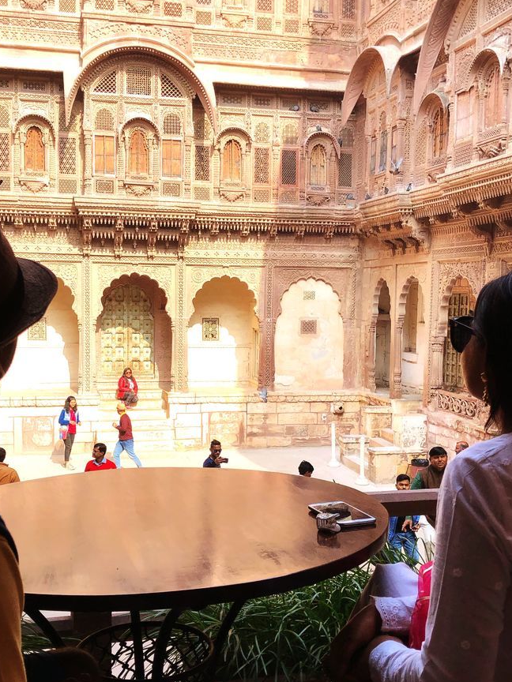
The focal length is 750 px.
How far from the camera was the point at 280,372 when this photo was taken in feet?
58.8

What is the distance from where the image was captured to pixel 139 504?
2.51 metres

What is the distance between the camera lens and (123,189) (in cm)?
1628

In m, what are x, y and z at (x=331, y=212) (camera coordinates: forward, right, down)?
(17.58, 1.75, -2.98)

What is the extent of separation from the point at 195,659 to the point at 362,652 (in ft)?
3.27

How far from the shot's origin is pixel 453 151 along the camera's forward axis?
1282 cm

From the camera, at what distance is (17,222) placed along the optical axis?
15944 mm

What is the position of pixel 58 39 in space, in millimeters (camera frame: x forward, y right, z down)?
(16030, -4177, -6383)

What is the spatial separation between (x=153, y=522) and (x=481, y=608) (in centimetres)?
121

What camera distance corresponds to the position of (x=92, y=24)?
15923mm

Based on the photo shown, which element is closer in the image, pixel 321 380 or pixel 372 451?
pixel 372 451

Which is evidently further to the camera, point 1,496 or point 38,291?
point 1,496

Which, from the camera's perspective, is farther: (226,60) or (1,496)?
(226,60)

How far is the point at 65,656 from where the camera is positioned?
65.7 inches

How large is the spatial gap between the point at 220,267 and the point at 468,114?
6810 millimetres

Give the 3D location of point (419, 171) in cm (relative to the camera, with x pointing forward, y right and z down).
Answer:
(1464, 315, -326)

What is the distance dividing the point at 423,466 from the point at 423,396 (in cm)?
716

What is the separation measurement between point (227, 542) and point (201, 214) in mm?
15031

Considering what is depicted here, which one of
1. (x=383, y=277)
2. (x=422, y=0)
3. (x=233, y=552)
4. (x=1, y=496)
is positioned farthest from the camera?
(x=383, y=277)

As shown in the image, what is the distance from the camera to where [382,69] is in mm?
15971

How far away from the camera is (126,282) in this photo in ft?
59.8

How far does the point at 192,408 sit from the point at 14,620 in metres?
15.3

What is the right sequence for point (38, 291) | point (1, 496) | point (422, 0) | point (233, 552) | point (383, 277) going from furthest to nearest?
point (383, 277) → point (422, 0) → point (1, 496) → point (233, 552) → point (38, 291)
